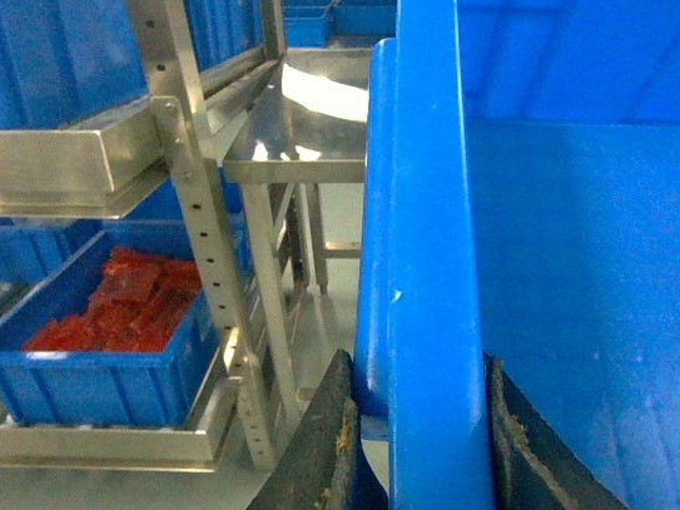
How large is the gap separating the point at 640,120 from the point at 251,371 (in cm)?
79.1

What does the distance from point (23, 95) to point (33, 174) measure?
0.084 meters

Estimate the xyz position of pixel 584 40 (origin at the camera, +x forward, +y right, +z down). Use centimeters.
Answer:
(24.3, 12.1, -10.7)

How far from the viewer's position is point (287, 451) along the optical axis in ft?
0.239

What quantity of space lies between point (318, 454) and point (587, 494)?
0.036 metres

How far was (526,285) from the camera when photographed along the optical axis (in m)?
0.240

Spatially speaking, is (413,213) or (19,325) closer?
(413,213)

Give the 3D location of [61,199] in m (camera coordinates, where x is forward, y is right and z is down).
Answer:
(0.581, -0.309, -0.062)

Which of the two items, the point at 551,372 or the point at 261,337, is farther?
the point at 261,337

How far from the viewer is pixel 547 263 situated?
0.821 feet

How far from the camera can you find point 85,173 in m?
0.567

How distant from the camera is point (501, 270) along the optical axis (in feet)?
0.790

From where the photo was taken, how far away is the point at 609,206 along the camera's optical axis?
0.884 feet

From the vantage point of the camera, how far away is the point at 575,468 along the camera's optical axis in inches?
2.67

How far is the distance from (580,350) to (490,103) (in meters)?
0.147

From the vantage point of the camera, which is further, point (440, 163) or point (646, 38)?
point (646, 38)

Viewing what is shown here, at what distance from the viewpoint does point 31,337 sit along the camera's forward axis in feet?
3.182

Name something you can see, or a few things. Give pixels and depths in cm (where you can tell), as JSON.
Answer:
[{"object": "lowest bin", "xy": [94, 343]}, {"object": "small steel worktop", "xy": [294, 129]}, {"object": "metal shelf rack", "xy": [194, 191], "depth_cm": 71.6}]
